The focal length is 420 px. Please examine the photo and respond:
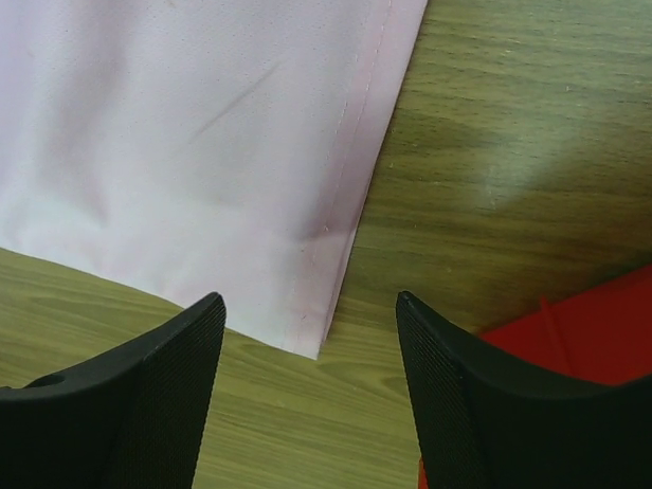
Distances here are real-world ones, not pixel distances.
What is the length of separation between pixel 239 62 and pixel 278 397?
187mm

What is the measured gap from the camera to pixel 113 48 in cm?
16.3

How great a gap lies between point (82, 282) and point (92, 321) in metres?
0.031

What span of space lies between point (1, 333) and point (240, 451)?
0.618 ft

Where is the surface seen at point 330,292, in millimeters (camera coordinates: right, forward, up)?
(2, 200, -23)

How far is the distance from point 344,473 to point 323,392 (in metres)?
0.078

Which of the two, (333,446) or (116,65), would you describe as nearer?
(116,65)

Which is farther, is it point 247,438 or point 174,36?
point 247,438

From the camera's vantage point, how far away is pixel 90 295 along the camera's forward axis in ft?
0.803

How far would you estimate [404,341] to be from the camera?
0.137m

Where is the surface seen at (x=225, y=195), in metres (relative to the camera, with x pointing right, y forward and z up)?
(-0.045, 0.186, 0.022)

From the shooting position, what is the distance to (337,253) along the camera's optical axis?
0.615 ft

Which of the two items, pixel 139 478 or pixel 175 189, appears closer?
pixel 139 478

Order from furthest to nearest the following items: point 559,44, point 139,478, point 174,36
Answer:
point 174,36, point 559,44, point 139,478

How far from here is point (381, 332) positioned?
205mm

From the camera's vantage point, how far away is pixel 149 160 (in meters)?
0.186

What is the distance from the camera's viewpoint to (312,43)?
5.72 inches

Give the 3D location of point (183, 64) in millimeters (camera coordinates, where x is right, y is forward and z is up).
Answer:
(-55, 160, 70)

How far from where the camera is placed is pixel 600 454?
0.044 metres

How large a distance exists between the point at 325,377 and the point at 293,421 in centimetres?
5.1

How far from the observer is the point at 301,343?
22.2 cm

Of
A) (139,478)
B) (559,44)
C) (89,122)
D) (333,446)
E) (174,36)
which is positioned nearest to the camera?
(139,478)

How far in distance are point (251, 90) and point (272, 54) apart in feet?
0.052
